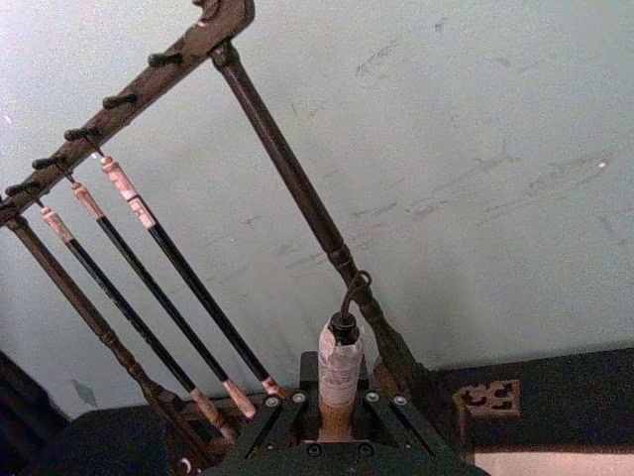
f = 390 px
**Question:** Compared with the spot at pixel (27, 272), is the spot at pixel (19, 73) farther from the camera?
**Answer:** No.

**Question:** Depth estimate for the spot at pixel (90, 106), please. A rough figure will do. Tell me briefly.
**Answer:** Maybe 0.38 metres.

**Question:** Depth estimate for the spot at pixel (379, 243), please. A rough figure will do. Tell me briefly.
**Answer:** Maybe 0.35 metres.

**Question:** If I'm looking through this camera, how far away is the spot at pixel (228, 196)? A rough figure will do. Tell me briefly.
**Answer:** Somewhere near 0.38 metres.

**Question:** need distance the spot at pixel (418, 48) to the spot at pixel (228, 196)
A rough figure will do. Tell me briefly.
**Answer:** I get 0.22 metres.

